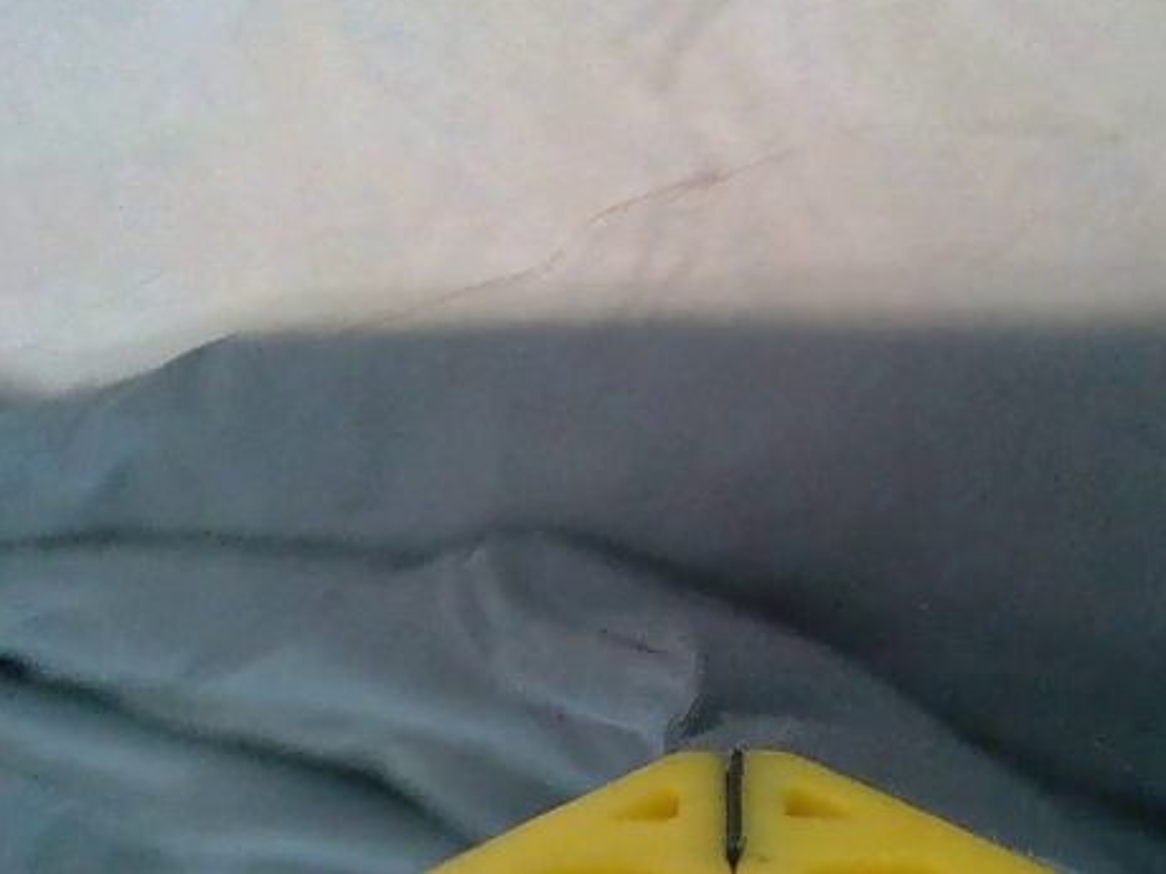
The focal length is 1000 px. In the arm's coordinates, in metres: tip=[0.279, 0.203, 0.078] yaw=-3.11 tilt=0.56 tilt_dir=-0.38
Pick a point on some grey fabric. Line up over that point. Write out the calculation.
Grey fabric: pixel (1063, 509)
Where the gripper would land: (964, 564)
Error right in the picture ≈ 0.013 m
Error up in the picture ≈ 0.012 m
Picture right, in the arm's axes = (cos(yaw), sin(yaw)) = (cos(-3.11), sin(-3.11)) = (-1.000, -0.032)
Picture up, in the arm's axes = (-sin(yaw), cos(yaw)) = (0.032, -1.000)
Move = error right · picture right + error up · picture up = 0.013 · (-1.000, -0.032) + 0.012 · (0.032, -1.000) = (-0.013, -0.012) m
New position = tip + move = (0.279, 0.203) + (-0.013, -0.012) = (0.266, 0.191) m
Length of the move = √((-0.013)² + (-0.012)²) = 0.018 m
Lined up to begin with (within 0.02 m)? 0.018 < 0.02, so yes
